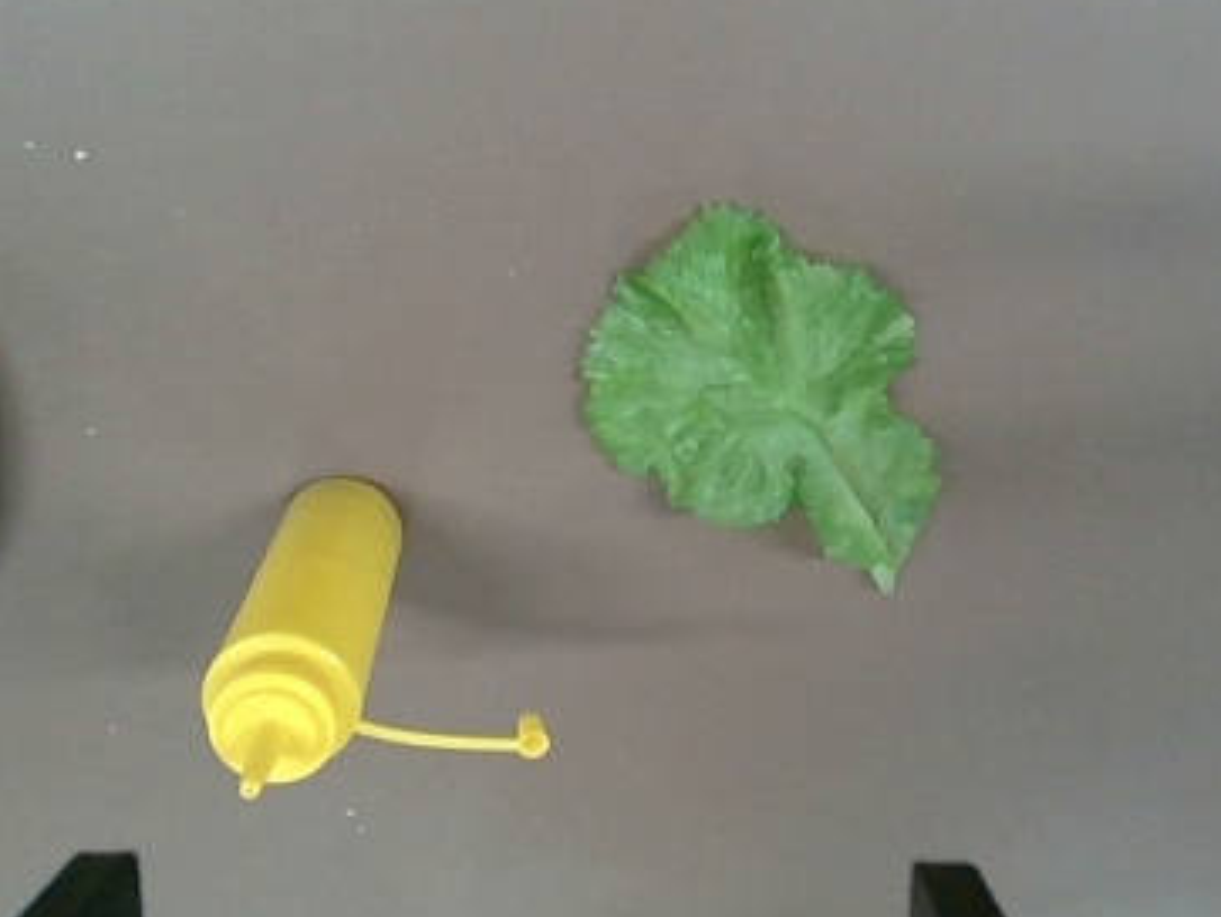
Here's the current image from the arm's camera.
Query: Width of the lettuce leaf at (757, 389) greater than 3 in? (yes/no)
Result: yes
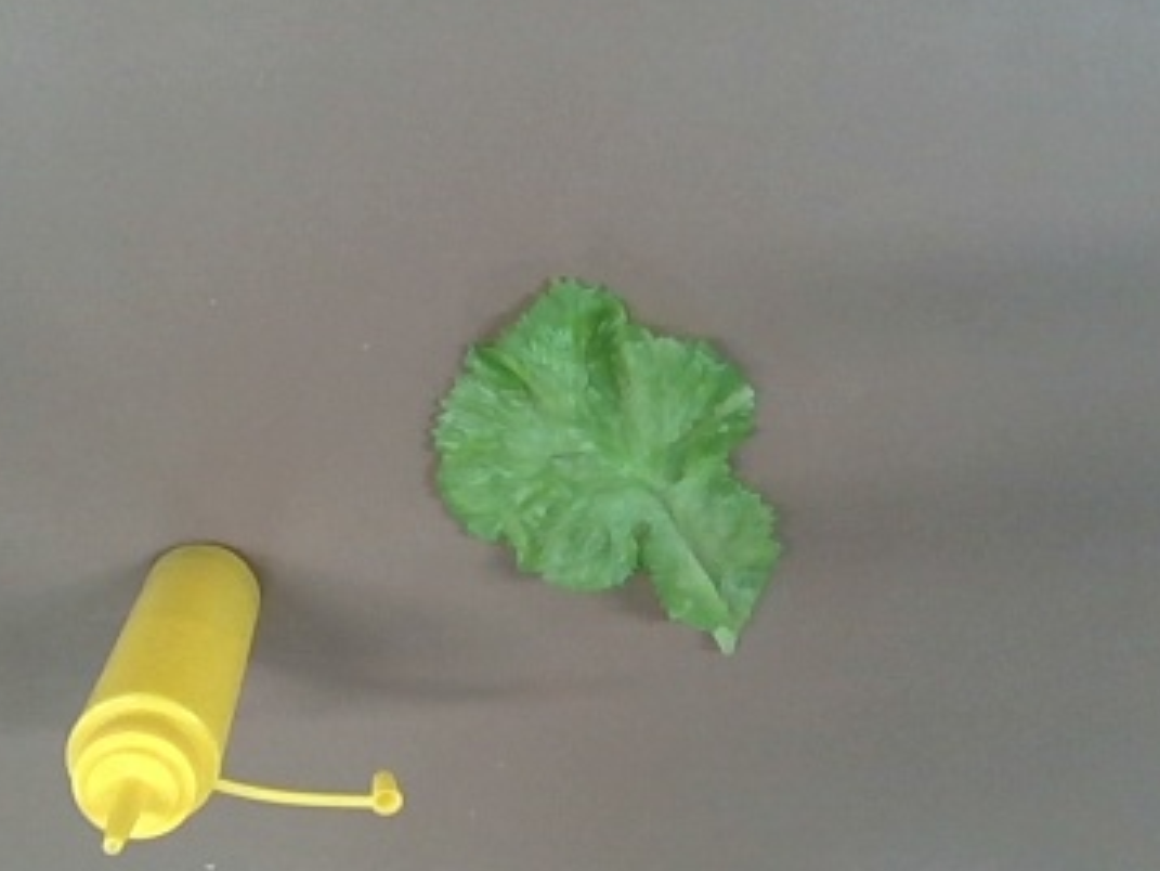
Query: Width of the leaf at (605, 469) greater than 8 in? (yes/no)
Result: no
